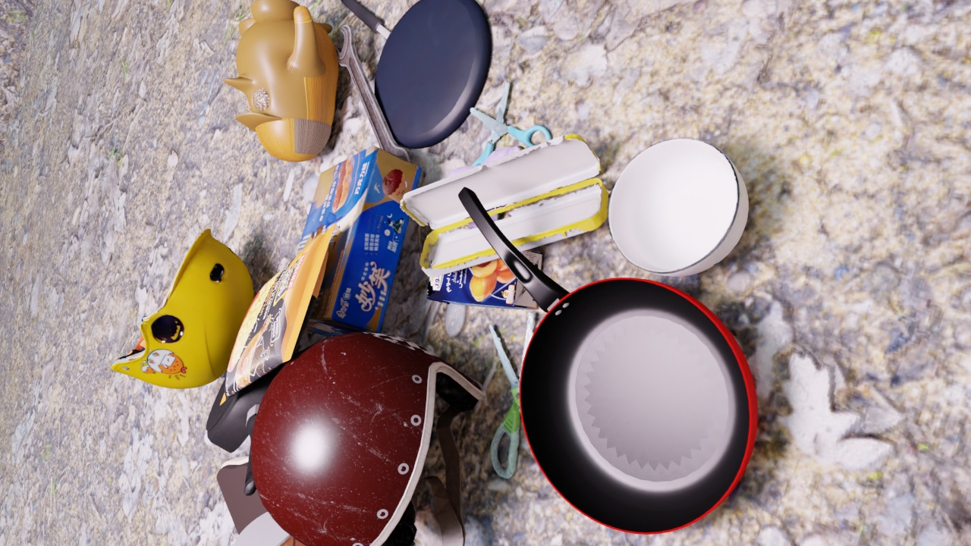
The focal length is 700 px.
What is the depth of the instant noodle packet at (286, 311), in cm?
78.2
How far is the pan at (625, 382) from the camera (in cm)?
61.7
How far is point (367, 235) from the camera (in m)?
0.792
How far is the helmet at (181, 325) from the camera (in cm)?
102.0
